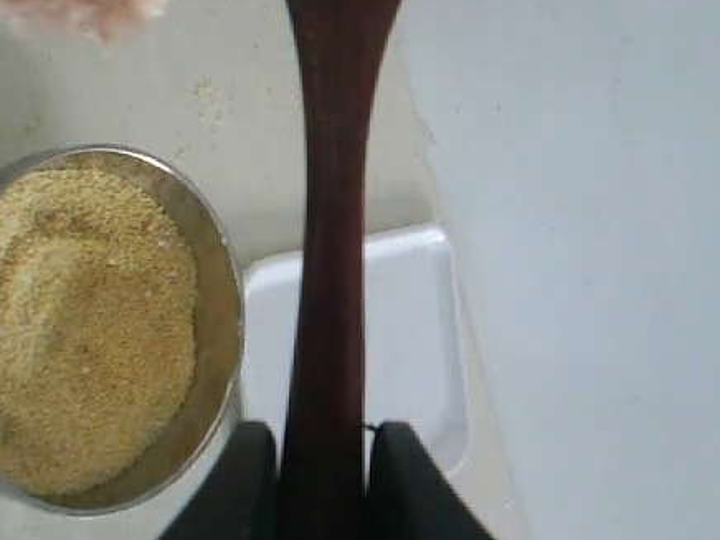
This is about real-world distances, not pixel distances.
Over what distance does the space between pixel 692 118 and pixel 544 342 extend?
22.0cm

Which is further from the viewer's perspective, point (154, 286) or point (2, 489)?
point (154, 286)

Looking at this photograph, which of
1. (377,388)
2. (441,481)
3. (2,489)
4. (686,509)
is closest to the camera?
(441,481)

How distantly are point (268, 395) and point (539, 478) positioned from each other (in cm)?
36.3

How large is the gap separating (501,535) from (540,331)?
0.20 m

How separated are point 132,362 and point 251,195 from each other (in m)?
0.16

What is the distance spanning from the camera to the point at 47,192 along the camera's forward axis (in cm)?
30.7

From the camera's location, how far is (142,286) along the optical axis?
0.34 metres

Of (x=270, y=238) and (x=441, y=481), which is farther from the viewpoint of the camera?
(x=270, y=238)

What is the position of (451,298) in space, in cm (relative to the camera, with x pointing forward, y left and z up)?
(65.8, -7.4, -2.3)

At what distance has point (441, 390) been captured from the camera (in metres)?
0.65

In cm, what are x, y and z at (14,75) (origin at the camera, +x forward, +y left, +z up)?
(33.8, 14.5, 8.2)

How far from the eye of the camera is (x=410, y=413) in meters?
0.61

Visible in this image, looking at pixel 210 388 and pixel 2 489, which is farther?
pixel 210 388

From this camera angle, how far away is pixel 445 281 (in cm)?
65.4

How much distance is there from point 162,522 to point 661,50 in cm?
40.8

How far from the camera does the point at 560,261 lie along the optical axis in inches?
24.79

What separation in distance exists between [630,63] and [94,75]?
1.120 ft

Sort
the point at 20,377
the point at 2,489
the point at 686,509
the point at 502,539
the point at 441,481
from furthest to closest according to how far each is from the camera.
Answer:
the point at 502,539, the point at 686,509, the point at 20,377, the point at 2,489, the point at 441,481

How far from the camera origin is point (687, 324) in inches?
23.48

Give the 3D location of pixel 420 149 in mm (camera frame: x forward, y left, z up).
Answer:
(639, -47, 94)

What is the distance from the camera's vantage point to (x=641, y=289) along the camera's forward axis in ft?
1.98

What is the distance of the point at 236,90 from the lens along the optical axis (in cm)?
46.1
